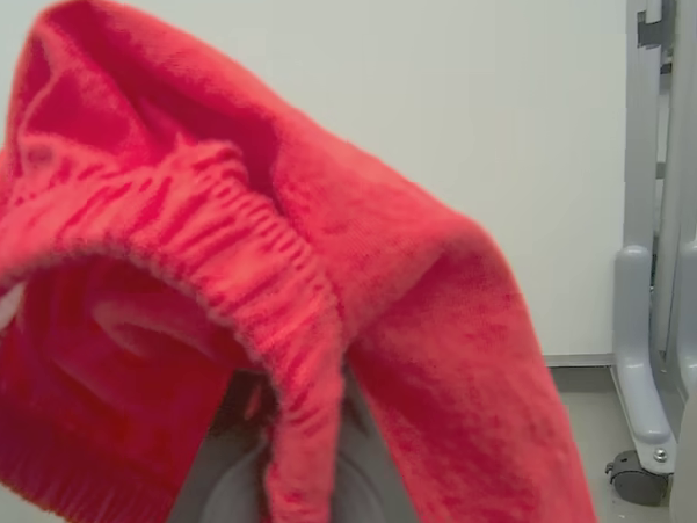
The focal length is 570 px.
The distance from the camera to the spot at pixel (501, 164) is 0.72 m.
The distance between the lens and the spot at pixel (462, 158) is 0.73 m.
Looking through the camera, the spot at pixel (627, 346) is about 0.77 m away.
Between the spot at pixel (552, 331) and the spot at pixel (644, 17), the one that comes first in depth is the spot at pixel (644, 17).
